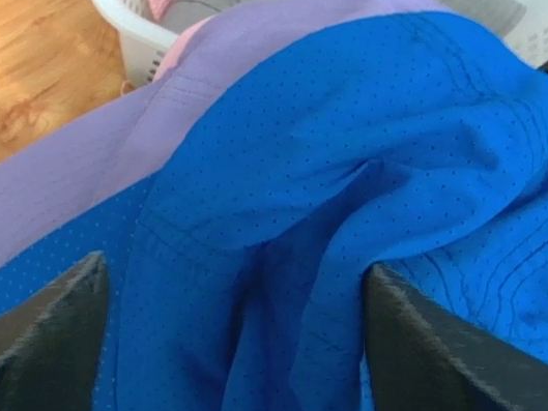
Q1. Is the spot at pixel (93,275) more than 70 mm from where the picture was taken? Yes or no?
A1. Yes

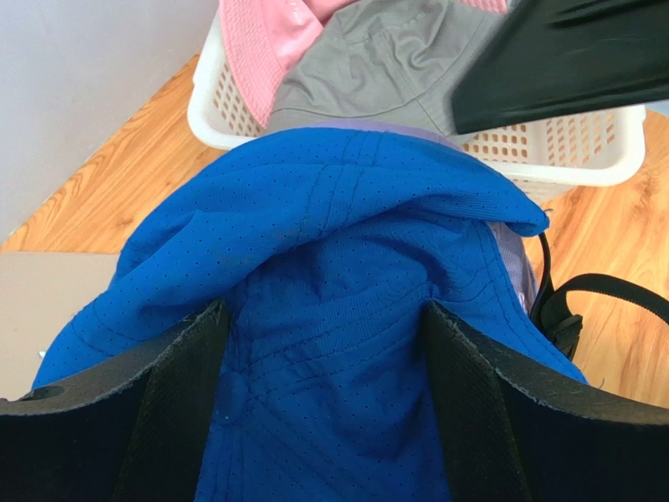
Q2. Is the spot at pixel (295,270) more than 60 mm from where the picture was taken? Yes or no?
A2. Yes

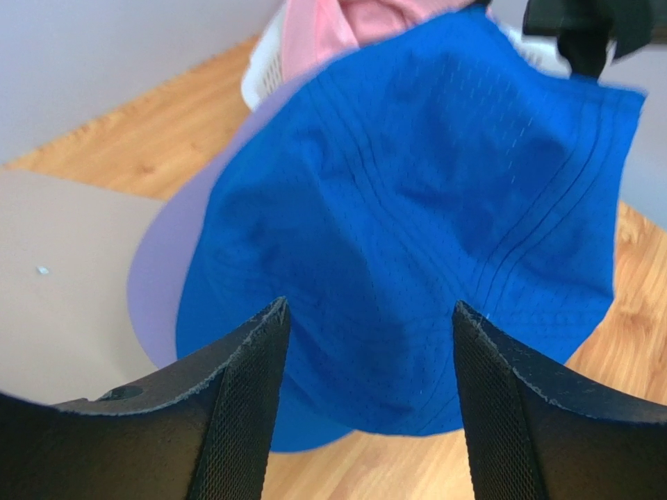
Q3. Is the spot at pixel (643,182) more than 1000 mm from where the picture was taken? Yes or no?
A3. No

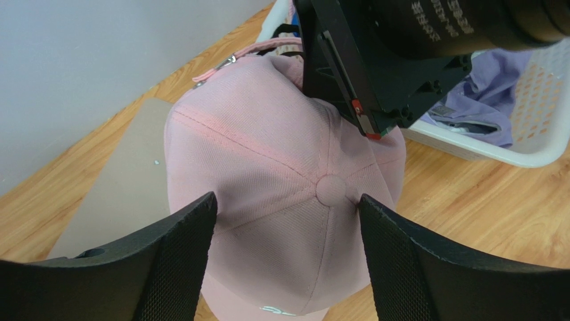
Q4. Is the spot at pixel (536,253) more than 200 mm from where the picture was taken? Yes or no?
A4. Yes

